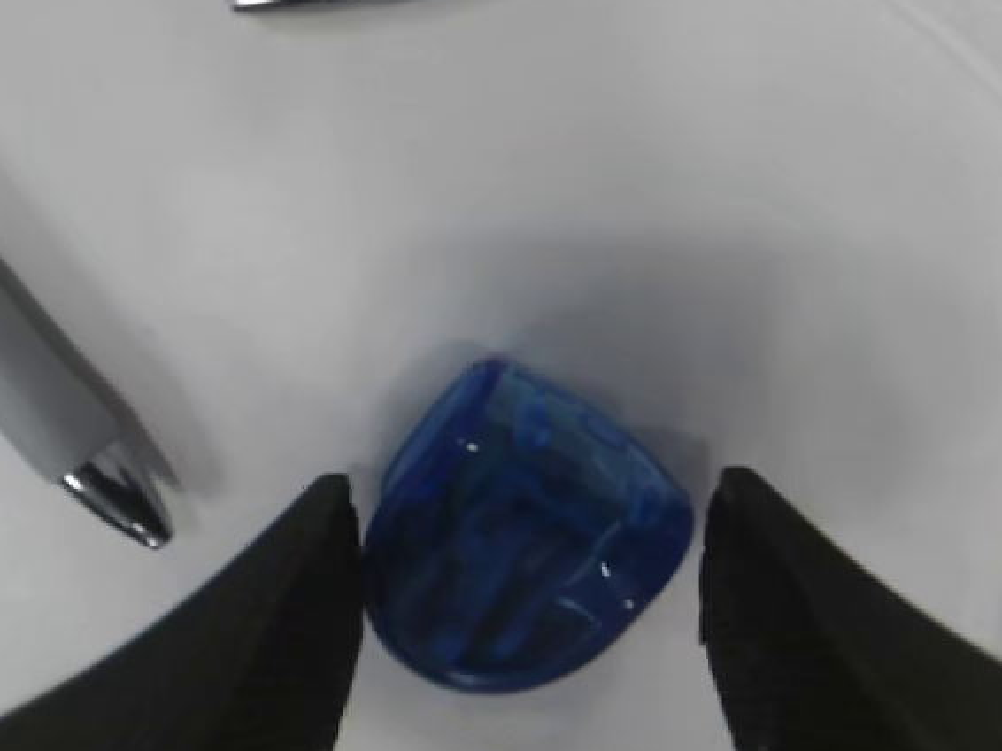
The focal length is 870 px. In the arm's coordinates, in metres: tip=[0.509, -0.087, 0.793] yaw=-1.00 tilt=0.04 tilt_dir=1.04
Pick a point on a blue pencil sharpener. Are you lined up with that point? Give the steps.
Blue pencil sharpener: at (523, 534)
Going straight down, the gripper lands at: (526, 495)
Gap right in the image ~ 0.000 m
Gap up in the image ~ 0.001 m
Image right, in the arm's axes = (cos(yaw), sin(yaw)) = (cos(-1.00), sin(-1.00)) = (0.540, -0.841)
Image up, in the arm's axes = (-sin(yaw), cos(yaw)) = (0.841, 0.540)
Move = gap right * image right + gap up * image up = 0.000 * (0.540, -0.841) + 0.001 * (0.841, 0.540) = (0.001, 0.001) m
Goal = tip + move = (0.509, -0.087) + (0.001, 0.001) = (0.510, -0.086) m
Length of the move = sqrt(0.001**2 + 0.001**2) = 0.001 m
Lined up (within 0.02 m)? 0.001 < 0.02, so yes
